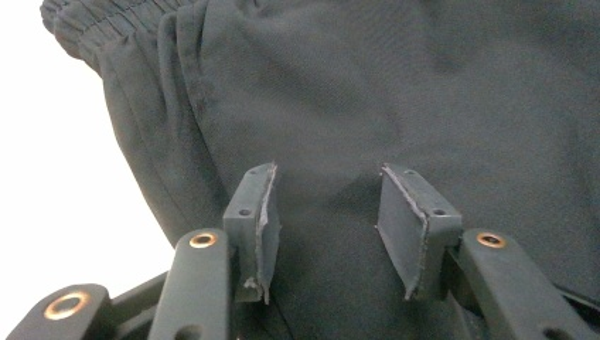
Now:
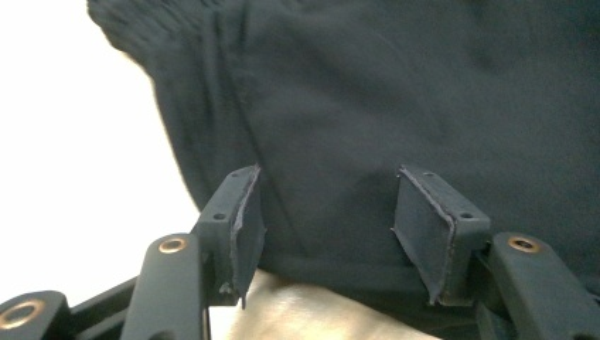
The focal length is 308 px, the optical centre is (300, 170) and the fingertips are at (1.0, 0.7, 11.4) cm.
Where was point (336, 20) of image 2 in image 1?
[292, 23]
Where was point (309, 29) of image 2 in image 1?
[265, 32]
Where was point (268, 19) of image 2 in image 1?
[224, 23]
